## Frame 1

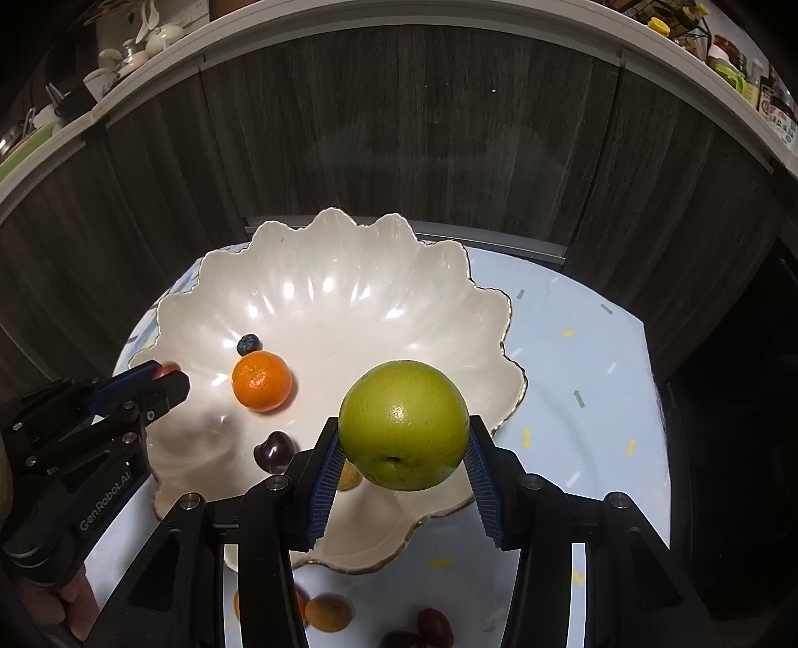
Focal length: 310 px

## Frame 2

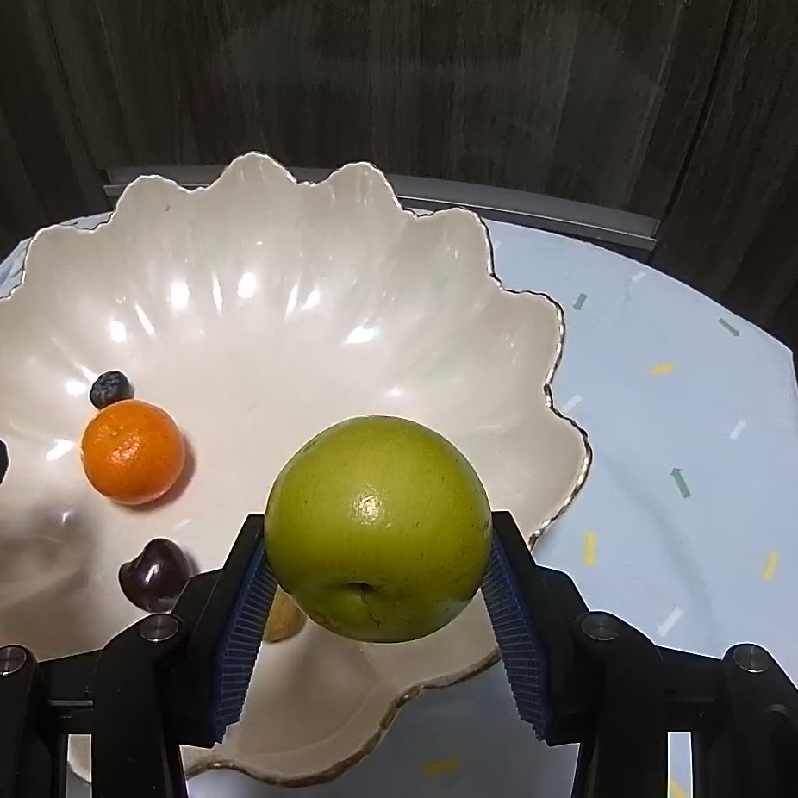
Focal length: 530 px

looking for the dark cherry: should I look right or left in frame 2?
Left.
